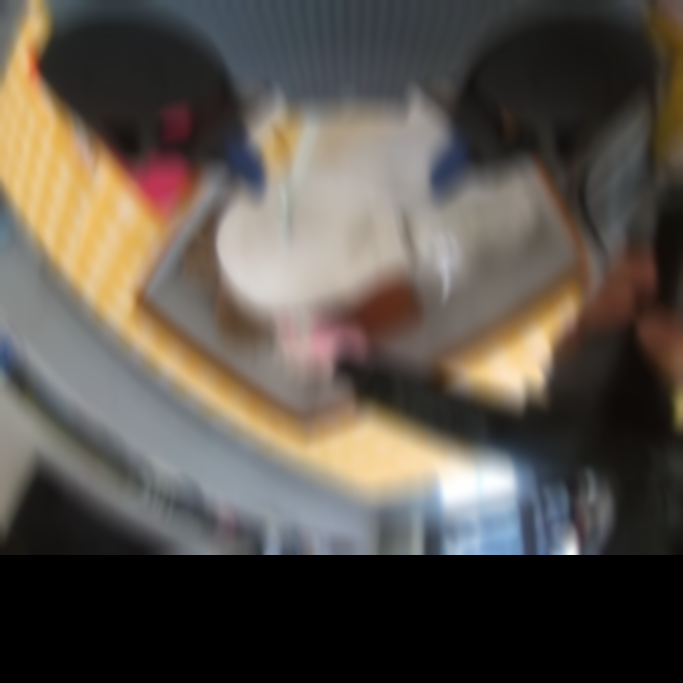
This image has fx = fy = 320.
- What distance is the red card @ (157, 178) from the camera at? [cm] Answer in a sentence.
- In camera coordinates, the red card @ (157, 178) has a depth of 16.4 centimetres.
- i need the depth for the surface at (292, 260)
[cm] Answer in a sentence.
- Along the camera's viewing axis, the surface at (292, 260) is 24.8 centimetres out.
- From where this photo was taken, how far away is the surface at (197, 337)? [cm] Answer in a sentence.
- In this image, the depth of the surface at (197, 337) is roughly 26.7 centimetres.
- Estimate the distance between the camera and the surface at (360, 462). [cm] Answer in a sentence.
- The surface at (360, 462) is at a depth of 53.3 centimetres.
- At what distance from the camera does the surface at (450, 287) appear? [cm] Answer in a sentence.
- The camera is separated from the surface at (450, 287) by 28.3 centimetres.
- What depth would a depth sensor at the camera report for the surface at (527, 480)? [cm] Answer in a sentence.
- Along the camera's viewing axis, the surface at (527, 480) is 148.4 centimetres out.
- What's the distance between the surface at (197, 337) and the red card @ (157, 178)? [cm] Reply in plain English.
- Straight-line distance, the surface at (197, 337) to the red card @ (157, 178): 15.9 centimetres.
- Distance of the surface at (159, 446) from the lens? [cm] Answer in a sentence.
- Relative to the camera, the surface at (159, 446) sits at a depth of 122.5 centimetres.
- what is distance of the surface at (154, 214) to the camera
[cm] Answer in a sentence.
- The distance from the camera to the surface at (154, 214) is 31.0 centimetres.
